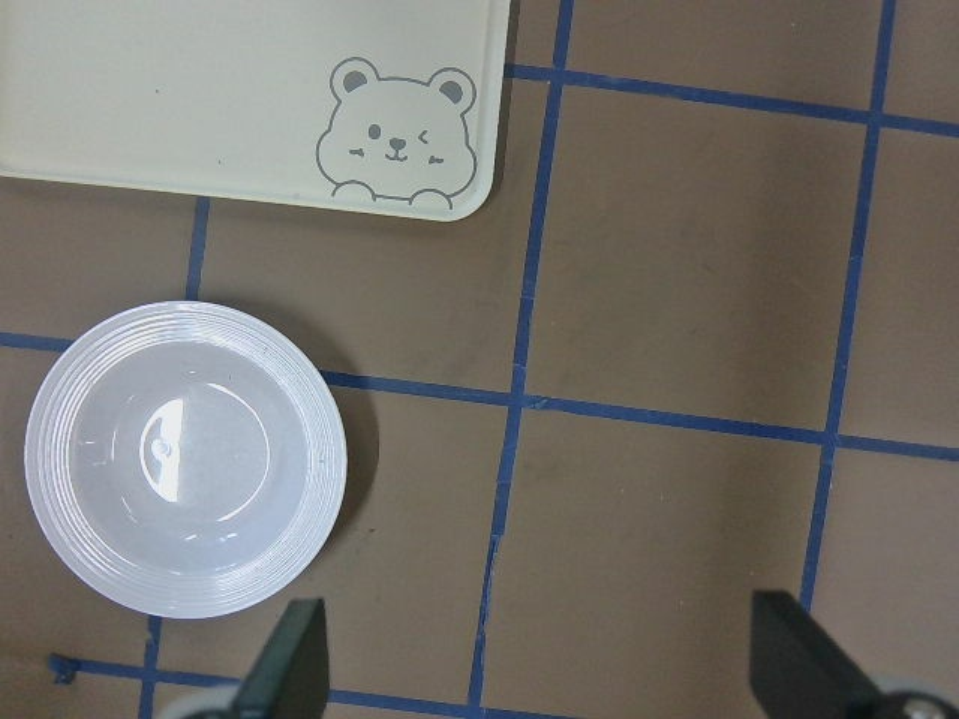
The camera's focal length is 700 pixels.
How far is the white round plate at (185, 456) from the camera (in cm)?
48.1
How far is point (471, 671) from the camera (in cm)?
52.0
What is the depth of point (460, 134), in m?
0.500
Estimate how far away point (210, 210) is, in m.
0.505
